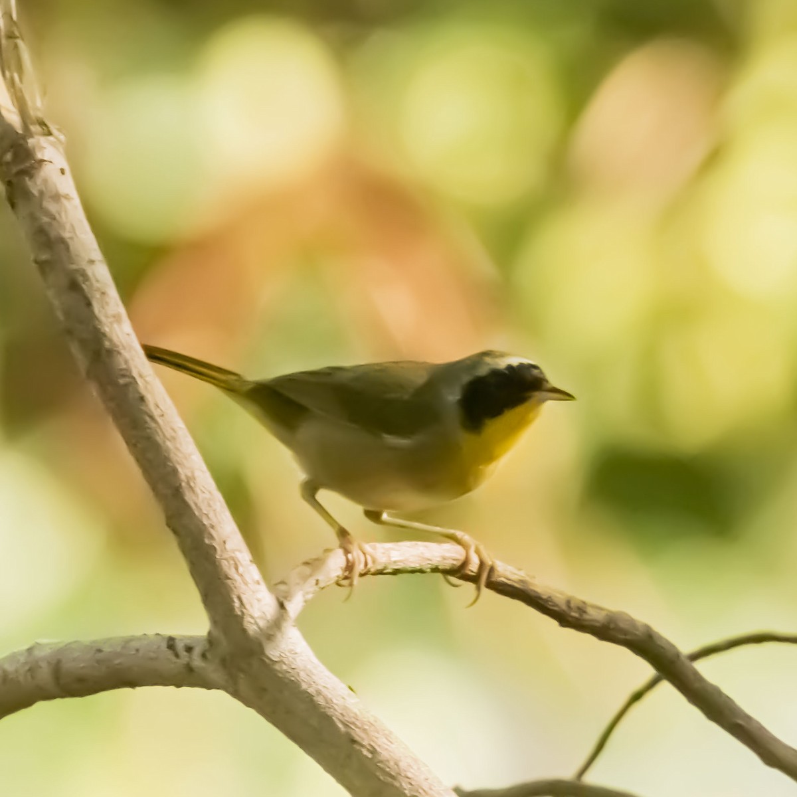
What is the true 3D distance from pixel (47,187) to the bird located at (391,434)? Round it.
0.12 meters.

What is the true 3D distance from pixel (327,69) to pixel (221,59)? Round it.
0.03 meters.

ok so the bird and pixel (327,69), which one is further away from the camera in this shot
Pixel (327,69).

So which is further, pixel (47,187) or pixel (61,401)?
Pixel (61,401).

